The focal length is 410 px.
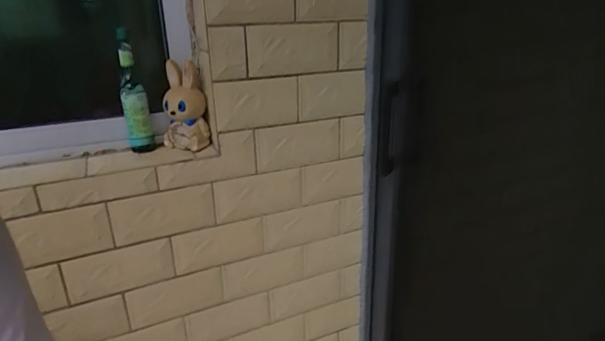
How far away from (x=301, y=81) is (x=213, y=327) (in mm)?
602

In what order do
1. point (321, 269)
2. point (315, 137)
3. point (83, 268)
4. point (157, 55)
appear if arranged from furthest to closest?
1. point (321, 269)
2. point (315, 137)
3. point (157, 55)
4. point (83, 268)

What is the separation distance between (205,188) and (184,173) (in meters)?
0.06

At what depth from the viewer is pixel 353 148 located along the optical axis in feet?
3.28

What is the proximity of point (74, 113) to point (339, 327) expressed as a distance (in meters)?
0.86

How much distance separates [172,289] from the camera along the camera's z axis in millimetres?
892

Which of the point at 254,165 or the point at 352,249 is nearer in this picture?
the point at 254,165

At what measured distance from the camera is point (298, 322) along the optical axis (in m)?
1.09

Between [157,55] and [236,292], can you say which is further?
[236,292]

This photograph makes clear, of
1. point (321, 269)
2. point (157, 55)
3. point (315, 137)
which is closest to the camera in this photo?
point (157, 55)

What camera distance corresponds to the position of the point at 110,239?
785 millimetres

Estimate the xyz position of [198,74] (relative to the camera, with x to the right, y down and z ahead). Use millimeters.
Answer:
(-208, -192, 828)

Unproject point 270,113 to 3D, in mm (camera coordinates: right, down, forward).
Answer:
(-70, -123, 891)

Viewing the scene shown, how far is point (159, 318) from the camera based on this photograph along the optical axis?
0.91m

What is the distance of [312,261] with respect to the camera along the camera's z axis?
1043mm

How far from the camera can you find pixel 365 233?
1.10 m

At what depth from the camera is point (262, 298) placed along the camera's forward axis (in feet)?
3.30

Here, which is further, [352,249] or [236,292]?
[352,249]

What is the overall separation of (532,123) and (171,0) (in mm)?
875

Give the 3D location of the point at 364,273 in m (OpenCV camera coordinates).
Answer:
(0.172, 0.289, 1.154)

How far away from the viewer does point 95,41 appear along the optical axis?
795mm

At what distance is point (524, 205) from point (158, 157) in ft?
3.46

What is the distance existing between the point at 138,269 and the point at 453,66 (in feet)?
2.33
